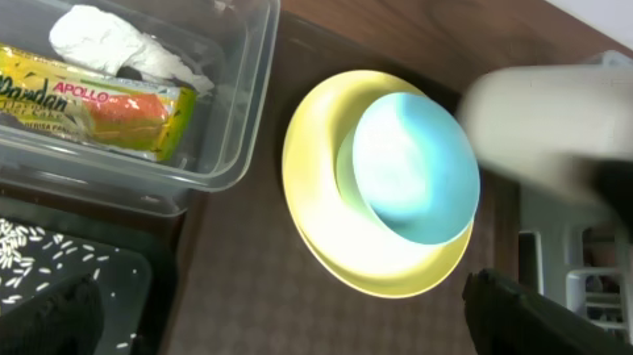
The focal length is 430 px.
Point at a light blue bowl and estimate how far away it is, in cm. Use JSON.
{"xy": [409, 168], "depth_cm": 37.3}
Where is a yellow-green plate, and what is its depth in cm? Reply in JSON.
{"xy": [384, 271], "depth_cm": 34.4}
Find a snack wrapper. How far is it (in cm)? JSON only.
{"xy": [73, 99], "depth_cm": 26.8}
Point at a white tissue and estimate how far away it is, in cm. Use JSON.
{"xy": [120, 44], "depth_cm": 27.5}
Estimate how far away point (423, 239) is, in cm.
31.6
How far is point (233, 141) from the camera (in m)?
0.228
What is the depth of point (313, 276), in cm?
31.9
